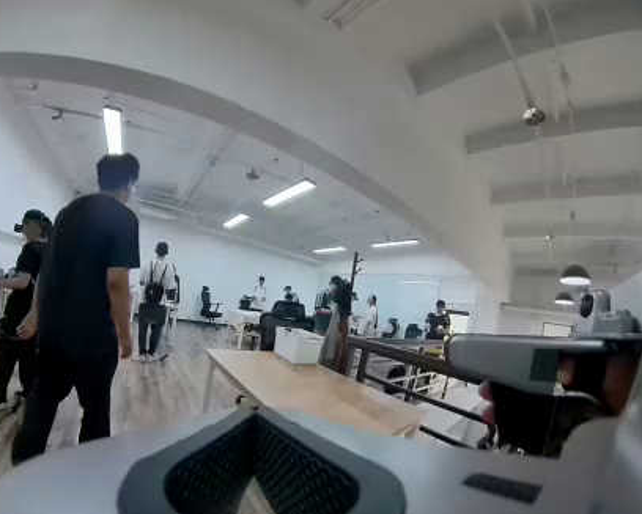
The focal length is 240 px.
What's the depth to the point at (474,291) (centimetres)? around 550.7 centimetres
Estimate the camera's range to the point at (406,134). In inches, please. around 85.8 inches
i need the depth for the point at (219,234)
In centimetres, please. around 597.7 centimetres
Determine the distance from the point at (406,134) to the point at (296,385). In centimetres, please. around 228.8 centimetres
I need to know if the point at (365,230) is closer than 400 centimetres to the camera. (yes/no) no
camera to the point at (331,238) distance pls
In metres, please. around 6.751 metres
